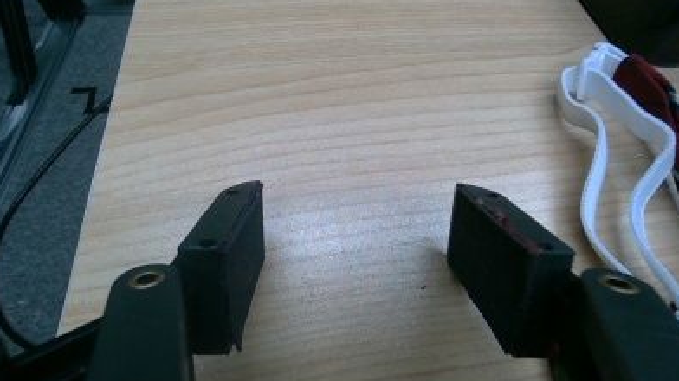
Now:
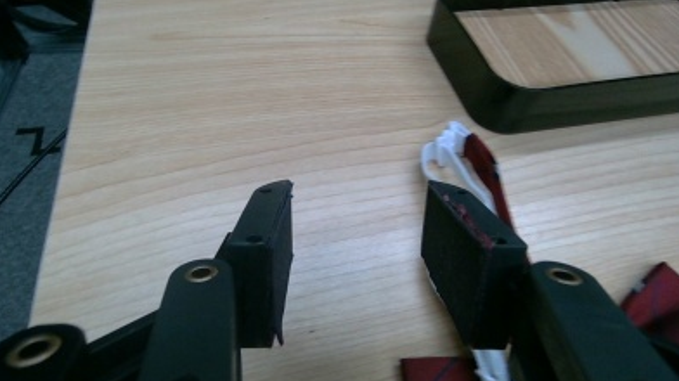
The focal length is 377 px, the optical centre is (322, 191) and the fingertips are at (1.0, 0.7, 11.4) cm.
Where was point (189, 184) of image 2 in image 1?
[263, 104]
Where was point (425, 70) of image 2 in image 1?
out of view
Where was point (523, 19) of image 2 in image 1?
out of view
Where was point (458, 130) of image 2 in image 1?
[609, 52]
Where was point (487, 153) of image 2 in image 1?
[657, 77]
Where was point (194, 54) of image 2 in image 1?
out of view
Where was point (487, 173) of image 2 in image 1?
[659, 105]
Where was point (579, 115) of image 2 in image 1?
out of view
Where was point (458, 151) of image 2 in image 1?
[606, 80]
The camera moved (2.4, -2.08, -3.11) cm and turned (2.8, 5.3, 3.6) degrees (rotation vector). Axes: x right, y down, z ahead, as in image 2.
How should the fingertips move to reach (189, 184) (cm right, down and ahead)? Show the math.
Same point in image 1: (263, 104)
Lens distortion: small
With the camera's turn undone = (263, 104) rotated by (-2.8, -5.3, -3.6) degrees = (223, 127)
Disparity in y = 127 - 184 = -57 px
Pixels from centre = 127 - 191 = -64 px
Depth = (focal length * move down - pixels from centre * move ahead) / disparity = (377 * (-2.08) - (-64) * (-3.11)) / (-57) = (-784.16 - 199.04) / (-57) = -983.2 / (-57) = 17.2 cm
Right of the camera = (x - centre x) * depth / focal length = (189 - 322) * 17.2 / 377 = -6.1 cm
Down from the camera = (y - centre y) * depth / focal length = (184 - 191) * 17.2 / 377 = -0.3 cm
From the fingertips = (right, down, depth) - fingertips = (-6.1, -0.3, 17.2) - (1.0, 0.7, 11.4) = (-7.1, -1.0, 5.8) cm
Between the fingers? no
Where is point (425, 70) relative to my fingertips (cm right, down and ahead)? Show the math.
Same point in image 1: out of view, so can't triangulate
Depth by eye ~ 22.1 cm
Right of the camera = (x - centre x) * depth / focal length = (425 - 322) * 22.1 / 377 = 6.0 cm
Down from the camera = (y - centre y) * depth / focal length = (70 - 191) * 22.1 / 377 = -7.1 cm
From the fingertips = (right, down, depth) - fingertips = (6.0, -7.1, 22.1) - (1.0, 0.7, 11.4) = (5.0, -7.8, 10.7) cm
Between the fingers? no
